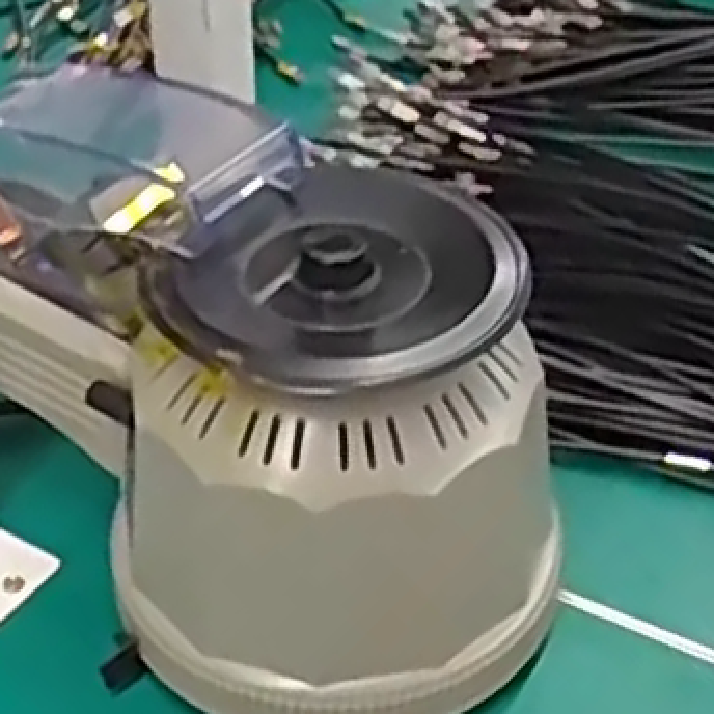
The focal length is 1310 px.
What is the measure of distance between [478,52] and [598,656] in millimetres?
443

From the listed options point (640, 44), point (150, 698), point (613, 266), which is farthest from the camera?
point (640, 44)

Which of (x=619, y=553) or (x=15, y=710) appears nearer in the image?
(x=15, y=710)

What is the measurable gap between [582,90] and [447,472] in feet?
1.466

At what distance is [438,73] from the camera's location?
2.666 ft

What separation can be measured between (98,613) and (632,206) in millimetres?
312

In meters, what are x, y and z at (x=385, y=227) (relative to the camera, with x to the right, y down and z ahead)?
(0.009, -0.043, 0.434)

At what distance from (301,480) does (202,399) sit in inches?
1.60

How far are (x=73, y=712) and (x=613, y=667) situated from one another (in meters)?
0.191

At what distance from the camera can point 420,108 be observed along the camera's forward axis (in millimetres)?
737

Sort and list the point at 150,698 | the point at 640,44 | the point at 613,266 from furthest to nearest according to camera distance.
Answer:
the point at 640,44
the point at 613,266
the point at 150,698

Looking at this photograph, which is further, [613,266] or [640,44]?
[640,44]

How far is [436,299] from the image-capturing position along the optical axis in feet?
1.311

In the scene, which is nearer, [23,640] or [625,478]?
[23,640]

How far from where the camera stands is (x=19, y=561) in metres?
0.503

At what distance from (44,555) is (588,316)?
0.258 metres

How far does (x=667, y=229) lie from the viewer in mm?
598

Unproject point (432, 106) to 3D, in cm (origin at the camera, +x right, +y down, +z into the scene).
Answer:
(4.3, -13.9, 73.9)

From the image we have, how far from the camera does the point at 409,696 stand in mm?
426

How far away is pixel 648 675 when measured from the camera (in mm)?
461

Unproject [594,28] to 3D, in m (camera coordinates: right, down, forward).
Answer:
(0.152, -0.209, 0.840)

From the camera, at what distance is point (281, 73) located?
839mm

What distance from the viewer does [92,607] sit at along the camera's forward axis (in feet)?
1.573
